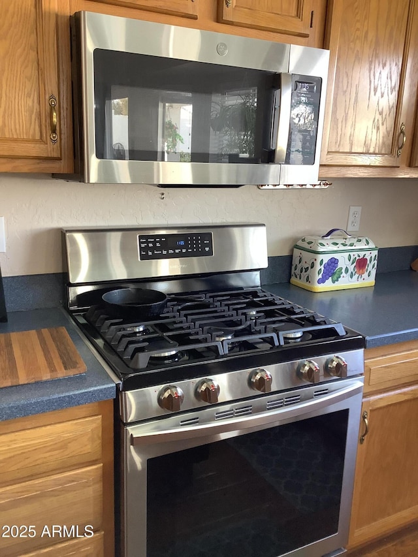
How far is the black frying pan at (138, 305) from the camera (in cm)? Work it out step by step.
Edge pixels: (102, 301), (167, 301)
Real span ≈ 19.8 cm
Apparent span = 167 - 102 = 65 px
Focal length ≈ 490 px
Distance = focal length * real span / apparent span = 490 * 19.8 / 65 = 149.3 cm
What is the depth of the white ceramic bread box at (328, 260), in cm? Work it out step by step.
Edge pixels: (292, 259), (377, 259)
Real span ≈ 33.7 cm
Apparent span = 377 - 292 = 85 px
Distance = focal length * real span / apparent span = 490 * 33.7 / 85 = 194.3 cm
